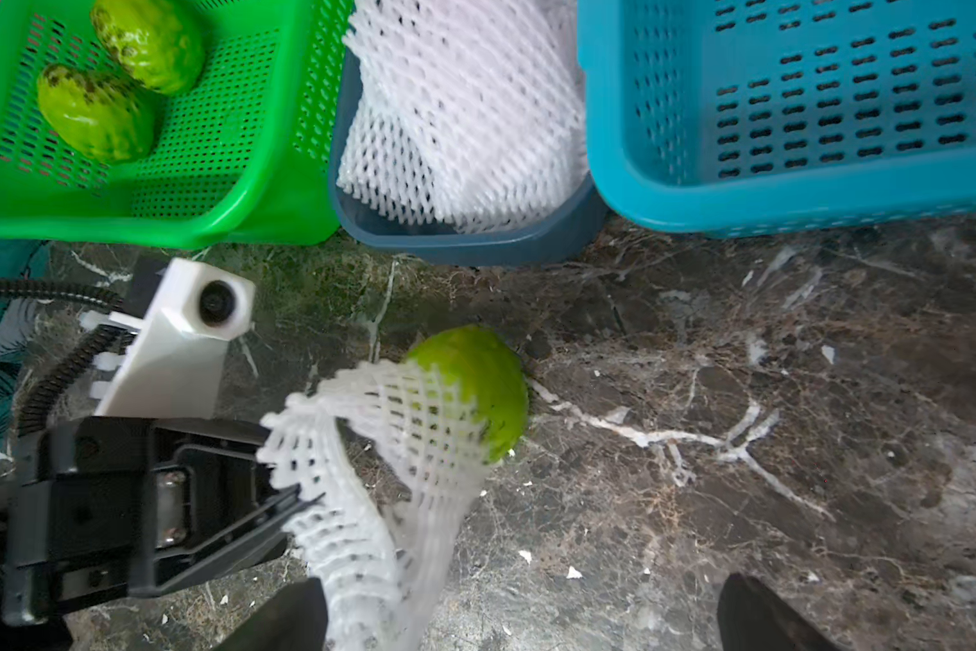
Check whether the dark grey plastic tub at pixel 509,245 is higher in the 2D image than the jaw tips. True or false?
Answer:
true
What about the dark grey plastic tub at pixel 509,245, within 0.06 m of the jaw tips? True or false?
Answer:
false
